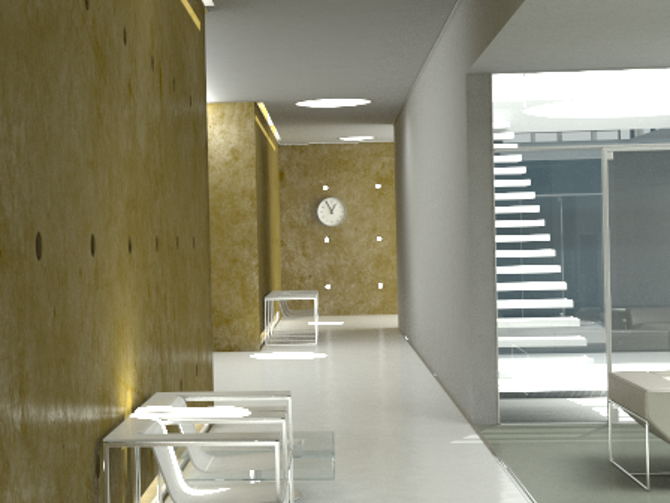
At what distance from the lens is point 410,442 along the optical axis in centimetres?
951

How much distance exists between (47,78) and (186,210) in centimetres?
437

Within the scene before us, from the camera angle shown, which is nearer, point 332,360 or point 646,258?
point 646,258

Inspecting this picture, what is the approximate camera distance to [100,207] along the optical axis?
5.53 metres

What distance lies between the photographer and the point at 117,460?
229 inches

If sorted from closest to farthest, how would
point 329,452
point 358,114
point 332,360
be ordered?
point 329,452 → point 332,360 → point 358,114

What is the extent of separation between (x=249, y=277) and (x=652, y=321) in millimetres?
7994

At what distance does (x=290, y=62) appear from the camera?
13775 millimetres

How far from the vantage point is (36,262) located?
428 centimetres

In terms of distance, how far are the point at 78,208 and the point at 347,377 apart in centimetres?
912

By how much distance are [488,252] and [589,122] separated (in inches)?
49.3

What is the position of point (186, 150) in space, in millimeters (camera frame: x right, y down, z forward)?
(-1010, -685, 8948)

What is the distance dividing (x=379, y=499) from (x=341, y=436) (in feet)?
7.86

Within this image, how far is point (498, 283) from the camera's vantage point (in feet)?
34.0

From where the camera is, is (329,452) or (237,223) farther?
(237,223)

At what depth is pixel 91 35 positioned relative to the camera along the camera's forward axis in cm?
541

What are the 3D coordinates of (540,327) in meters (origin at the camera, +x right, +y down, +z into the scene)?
(1.56, 0.58, 10.36)

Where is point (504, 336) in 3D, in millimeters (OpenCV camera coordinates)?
(1294, 649, 10360)

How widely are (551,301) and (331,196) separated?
15241 mm

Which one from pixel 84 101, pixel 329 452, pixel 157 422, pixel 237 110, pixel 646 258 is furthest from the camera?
pixel 237 110

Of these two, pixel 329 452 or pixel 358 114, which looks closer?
pixel 329 452

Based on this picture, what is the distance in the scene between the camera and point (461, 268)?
11.0 m

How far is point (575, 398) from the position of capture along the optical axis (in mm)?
10367
